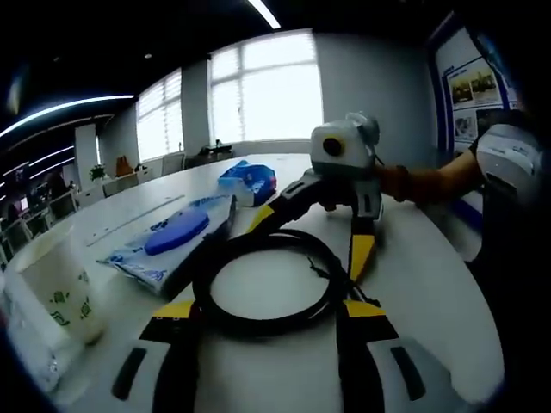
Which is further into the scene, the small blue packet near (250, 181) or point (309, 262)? The small blue packet near (250, 181) is deeper.
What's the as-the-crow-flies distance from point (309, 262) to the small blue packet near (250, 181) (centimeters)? It's about 21.6 cm.
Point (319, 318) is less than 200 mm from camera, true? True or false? true
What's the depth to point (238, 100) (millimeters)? Around 2250 mm.
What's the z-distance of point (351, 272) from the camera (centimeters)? It's about 13.7 cm away.
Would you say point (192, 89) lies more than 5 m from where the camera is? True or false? false
